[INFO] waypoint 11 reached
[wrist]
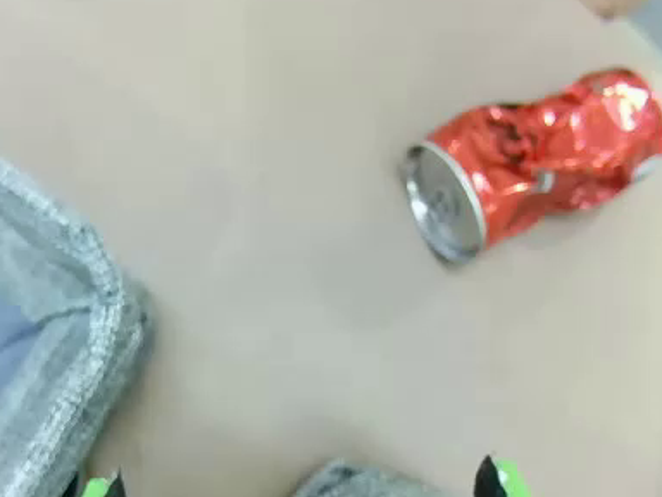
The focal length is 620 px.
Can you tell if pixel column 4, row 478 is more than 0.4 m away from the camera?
Nope
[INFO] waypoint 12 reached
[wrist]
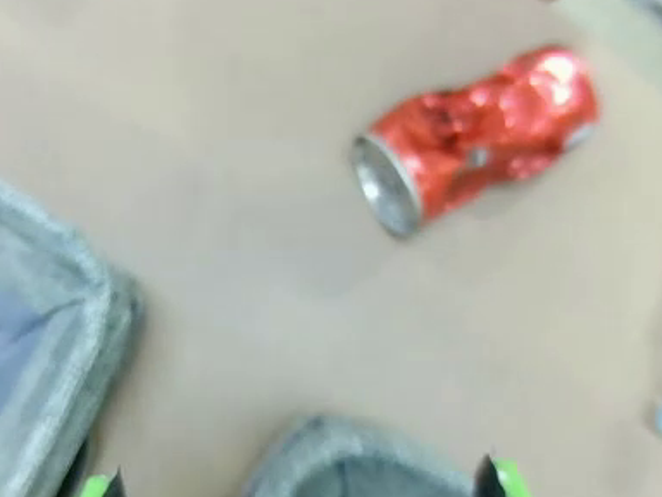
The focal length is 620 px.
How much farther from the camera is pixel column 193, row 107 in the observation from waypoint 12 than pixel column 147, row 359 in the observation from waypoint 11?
0.067 m
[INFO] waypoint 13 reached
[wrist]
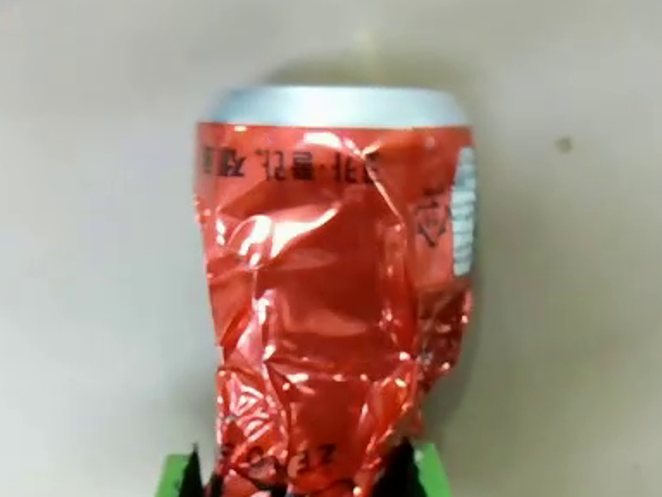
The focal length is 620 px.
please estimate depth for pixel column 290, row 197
0.108 m
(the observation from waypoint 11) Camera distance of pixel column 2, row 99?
0.249 m
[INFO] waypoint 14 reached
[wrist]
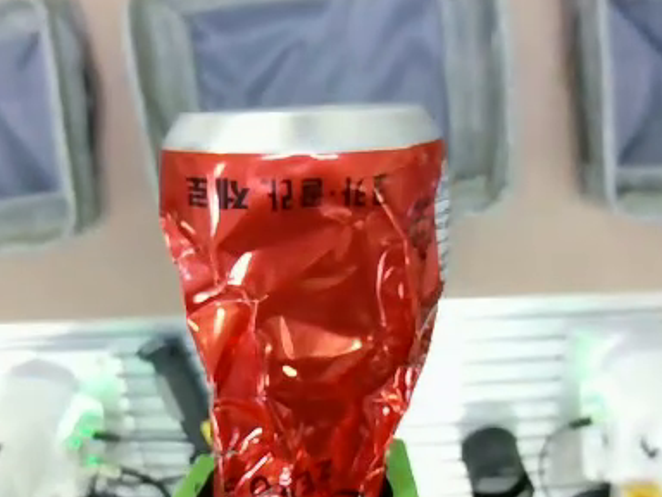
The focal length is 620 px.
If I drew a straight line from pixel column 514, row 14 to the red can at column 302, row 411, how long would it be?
0.502 m
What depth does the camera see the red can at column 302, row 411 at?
0.110 m
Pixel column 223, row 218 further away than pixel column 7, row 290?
Nope
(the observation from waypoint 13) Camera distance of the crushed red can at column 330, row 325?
0.111 m
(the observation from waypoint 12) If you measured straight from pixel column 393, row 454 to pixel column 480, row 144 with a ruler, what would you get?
0.146 m
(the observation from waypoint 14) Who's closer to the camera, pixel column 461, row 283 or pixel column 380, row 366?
Pixel column 380, row 366
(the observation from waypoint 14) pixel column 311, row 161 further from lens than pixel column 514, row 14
Nope
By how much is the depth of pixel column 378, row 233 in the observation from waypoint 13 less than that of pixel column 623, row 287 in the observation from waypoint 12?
0.222 m
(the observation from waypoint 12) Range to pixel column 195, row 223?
0.293 m
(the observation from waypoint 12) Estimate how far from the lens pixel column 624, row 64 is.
0.364 m
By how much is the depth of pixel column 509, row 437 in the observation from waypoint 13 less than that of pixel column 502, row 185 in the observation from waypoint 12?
0.173 m
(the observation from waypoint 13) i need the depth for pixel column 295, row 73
0.143 m
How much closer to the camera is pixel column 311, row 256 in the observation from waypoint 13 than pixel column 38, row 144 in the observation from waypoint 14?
0.442 m
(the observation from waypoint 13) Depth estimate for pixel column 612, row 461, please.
0.150 m
